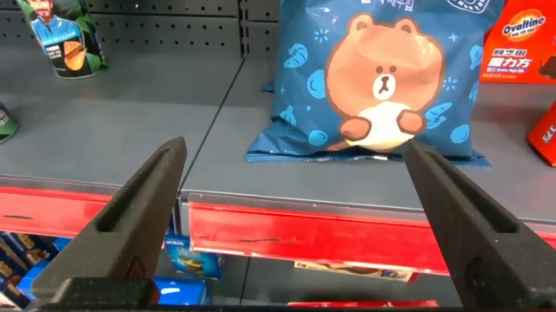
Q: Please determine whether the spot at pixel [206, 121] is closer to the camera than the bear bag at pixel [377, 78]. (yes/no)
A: No.
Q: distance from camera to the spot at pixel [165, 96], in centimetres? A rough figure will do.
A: Approximately 35 centimetres.
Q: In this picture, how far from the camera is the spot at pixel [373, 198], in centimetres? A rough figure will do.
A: Approximately 22 centimetres.
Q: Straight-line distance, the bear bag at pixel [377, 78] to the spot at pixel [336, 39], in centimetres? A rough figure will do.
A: Approximately 4 centimetres.
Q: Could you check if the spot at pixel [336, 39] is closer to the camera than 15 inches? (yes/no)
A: Yes.
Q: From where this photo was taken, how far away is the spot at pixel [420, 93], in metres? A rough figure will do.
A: Approximately 0.21 metres.
